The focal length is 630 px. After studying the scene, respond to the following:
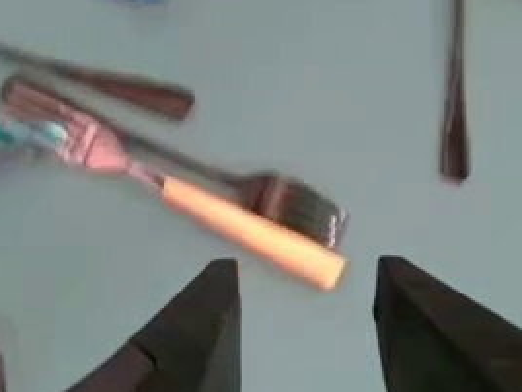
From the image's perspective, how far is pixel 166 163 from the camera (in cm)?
35.4

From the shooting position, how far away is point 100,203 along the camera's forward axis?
346mm

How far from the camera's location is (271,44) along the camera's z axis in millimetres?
377

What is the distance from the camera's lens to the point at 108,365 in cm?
6.8

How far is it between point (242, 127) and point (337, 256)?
0.092 m

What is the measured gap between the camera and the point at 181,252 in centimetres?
35.4

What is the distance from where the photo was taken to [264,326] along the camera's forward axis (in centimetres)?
36.2

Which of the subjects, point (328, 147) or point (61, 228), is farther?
point (328, 147)

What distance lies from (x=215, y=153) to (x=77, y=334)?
0.125 metres

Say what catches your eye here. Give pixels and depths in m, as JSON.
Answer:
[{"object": "orange-handled fork", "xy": [233, 223], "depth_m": 0.350}]

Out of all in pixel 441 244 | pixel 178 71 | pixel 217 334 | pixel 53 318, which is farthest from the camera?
pixel 441 244

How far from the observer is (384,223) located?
38.5 centimetres

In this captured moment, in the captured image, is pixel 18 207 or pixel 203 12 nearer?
pixel 18 207

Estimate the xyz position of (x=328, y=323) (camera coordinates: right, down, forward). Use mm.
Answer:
(39, 74, 372)

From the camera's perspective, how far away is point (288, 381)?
363 millimetres

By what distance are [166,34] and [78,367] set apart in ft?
0.627

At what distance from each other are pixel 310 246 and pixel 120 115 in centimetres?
12.9

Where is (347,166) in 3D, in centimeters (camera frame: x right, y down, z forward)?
(5.1, -1.8, 38.3)
